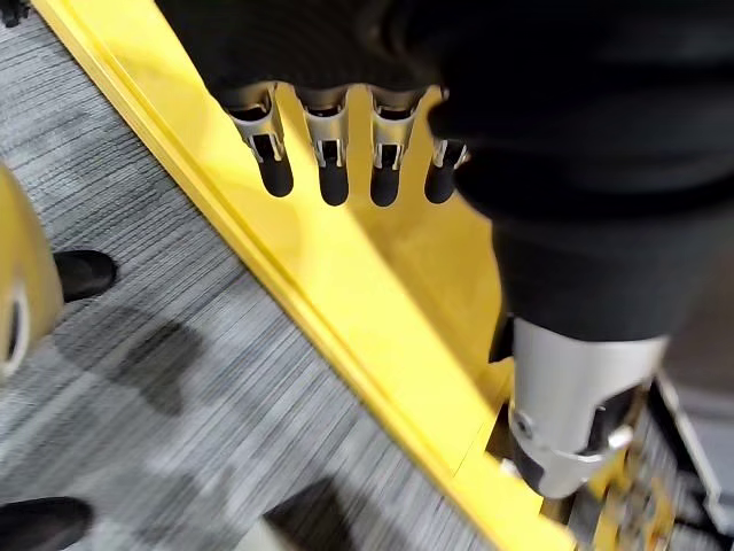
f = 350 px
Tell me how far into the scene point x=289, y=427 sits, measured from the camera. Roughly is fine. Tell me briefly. Estimated at 60 cm.
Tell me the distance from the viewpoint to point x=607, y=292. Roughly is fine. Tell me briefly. Close to 6 cm.
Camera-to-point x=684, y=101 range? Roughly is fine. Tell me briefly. Depth: 4 cm.
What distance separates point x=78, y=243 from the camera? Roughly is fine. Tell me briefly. About 47 cm.
